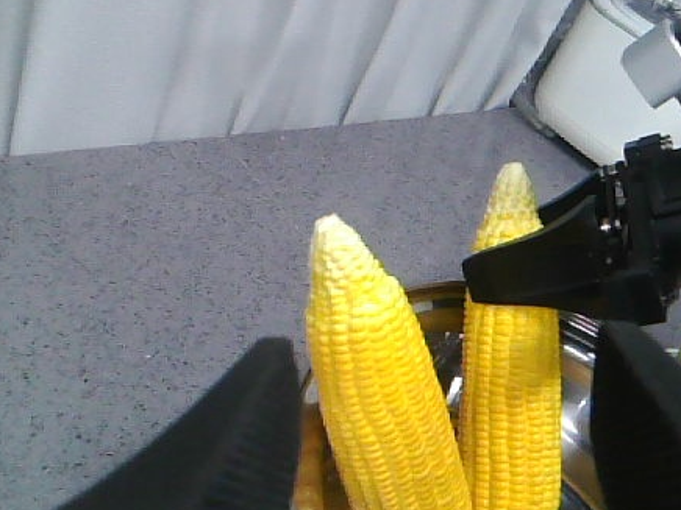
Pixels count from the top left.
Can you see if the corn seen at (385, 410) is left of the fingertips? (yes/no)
Yes.
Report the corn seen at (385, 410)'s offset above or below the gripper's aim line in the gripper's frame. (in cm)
In the tool frame, the vertical correction needed to align with the corn seen at (385, 410) is 11 centimeters down.
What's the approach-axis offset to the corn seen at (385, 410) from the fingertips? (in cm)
Along the gripper's pointing direction, the corn seen at (385, 410) lies ahead of the fingertips by 13 centimeters.
